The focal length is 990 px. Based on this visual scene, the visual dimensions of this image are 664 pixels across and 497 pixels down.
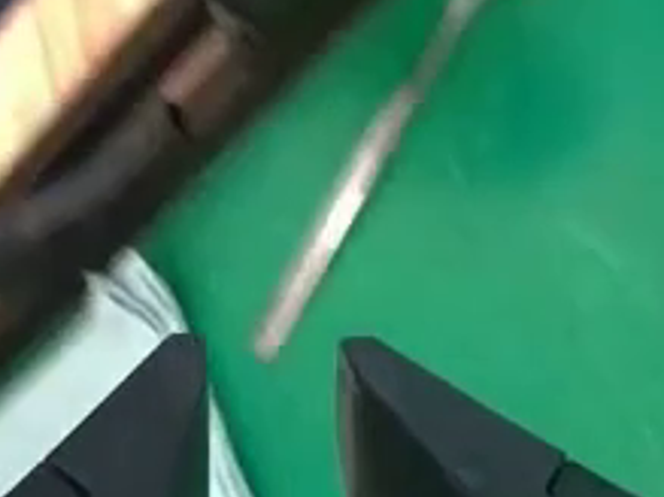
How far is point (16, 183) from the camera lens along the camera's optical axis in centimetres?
41.2

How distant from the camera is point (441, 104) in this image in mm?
297

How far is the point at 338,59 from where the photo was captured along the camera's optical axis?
12.90 inches

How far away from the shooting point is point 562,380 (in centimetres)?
25.3

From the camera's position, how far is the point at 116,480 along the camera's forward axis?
0.230ft

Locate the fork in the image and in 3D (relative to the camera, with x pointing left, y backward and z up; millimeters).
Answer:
[362,174], at (-8, -308, 23)

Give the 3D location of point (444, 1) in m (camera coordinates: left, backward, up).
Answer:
(-0.033, -0.305, 0.075)

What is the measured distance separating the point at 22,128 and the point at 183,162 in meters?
0.14

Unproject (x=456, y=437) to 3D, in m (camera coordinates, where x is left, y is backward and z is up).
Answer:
(-0.010, -0.083, -0.015)

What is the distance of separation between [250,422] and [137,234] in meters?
0.09

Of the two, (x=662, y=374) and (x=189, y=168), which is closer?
(x=662, y=374)

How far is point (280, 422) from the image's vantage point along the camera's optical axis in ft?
1.00

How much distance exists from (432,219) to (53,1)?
26.8 cm

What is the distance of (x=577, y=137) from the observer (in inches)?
10.50

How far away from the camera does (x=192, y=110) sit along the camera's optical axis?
34.8 cm

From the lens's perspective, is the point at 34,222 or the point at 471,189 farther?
the point at 34,222

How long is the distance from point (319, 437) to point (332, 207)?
71mm
